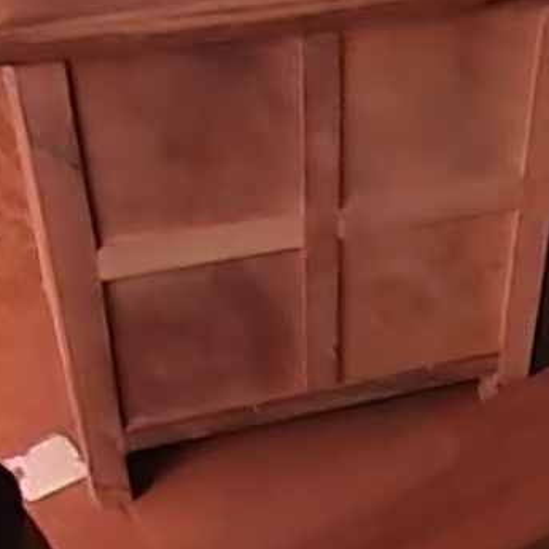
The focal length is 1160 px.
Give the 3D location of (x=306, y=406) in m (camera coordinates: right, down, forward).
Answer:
(0.029, 0.123, 1.074)

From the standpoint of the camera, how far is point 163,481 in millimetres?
1100

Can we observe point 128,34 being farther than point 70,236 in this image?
No

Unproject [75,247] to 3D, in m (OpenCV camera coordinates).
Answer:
(-0.150, -0.020, 0.899)

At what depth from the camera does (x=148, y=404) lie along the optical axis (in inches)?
40.94

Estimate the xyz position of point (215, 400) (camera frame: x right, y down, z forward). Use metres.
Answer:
(-0.053, 0.114, 1.052)

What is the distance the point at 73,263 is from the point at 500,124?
358mm

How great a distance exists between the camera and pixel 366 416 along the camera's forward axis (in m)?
1.129

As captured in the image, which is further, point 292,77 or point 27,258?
point 27,258

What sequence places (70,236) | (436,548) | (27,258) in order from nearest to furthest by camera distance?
1. (70,236)
2. (436,548)
3. (27,258)

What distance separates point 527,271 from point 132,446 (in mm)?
399

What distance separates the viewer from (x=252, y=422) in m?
1.073

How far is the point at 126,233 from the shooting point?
91.9cm

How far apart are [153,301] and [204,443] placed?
20.5 cm

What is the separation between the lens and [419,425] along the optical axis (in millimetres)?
1117

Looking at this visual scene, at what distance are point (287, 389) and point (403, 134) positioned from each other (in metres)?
0.269

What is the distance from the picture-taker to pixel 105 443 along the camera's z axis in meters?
1.010

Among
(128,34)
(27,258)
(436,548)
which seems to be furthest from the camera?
(27,258)

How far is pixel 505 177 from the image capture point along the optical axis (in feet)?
3.223

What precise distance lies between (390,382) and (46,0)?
18.96 inches

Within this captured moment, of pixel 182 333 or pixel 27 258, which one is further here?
pixel 27 258

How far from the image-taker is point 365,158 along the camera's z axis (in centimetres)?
92.3

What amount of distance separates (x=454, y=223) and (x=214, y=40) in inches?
11.19
